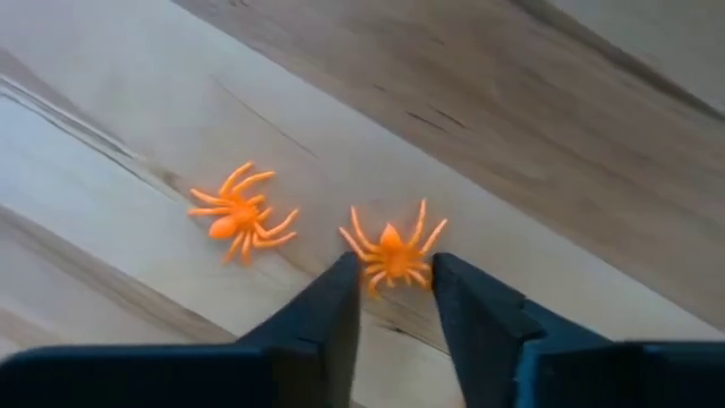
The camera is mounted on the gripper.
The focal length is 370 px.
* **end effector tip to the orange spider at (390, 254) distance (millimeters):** 6
